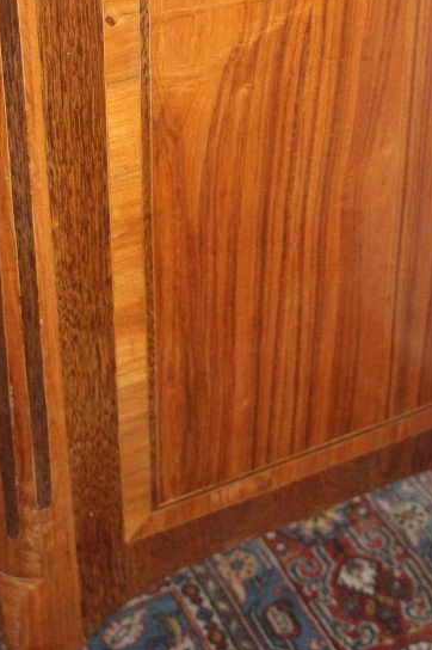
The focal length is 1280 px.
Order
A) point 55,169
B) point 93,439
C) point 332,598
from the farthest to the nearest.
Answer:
point 332,598
point 93,439
point 55,169

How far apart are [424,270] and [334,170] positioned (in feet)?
0.57

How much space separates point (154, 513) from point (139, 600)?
0.37m

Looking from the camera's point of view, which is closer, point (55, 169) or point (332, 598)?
point (55, 169)

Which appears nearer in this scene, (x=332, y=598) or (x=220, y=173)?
(x=220, y=173)

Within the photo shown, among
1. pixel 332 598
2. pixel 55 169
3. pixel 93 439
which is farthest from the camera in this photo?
pixel 332 598

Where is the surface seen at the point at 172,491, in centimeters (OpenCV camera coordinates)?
(-4, 15, 120)

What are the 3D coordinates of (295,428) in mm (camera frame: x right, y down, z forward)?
(76, 98, 1231)

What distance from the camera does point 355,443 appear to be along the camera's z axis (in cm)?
129

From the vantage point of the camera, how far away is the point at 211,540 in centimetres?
127

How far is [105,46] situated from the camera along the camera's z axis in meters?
0.90

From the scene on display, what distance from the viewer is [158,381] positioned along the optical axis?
1111mm

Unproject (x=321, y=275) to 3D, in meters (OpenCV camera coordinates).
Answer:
(0.09, -0.04, 1.14)

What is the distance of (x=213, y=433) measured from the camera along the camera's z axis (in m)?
1.18

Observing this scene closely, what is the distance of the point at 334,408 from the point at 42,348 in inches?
13.1

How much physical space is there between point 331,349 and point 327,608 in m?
0.45

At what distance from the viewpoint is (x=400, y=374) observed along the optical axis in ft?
4.13

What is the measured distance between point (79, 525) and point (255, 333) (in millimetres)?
229

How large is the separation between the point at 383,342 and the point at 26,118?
464 mm

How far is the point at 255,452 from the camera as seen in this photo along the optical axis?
1.22 m

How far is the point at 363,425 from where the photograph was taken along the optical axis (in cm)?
128

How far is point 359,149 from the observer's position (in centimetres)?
107
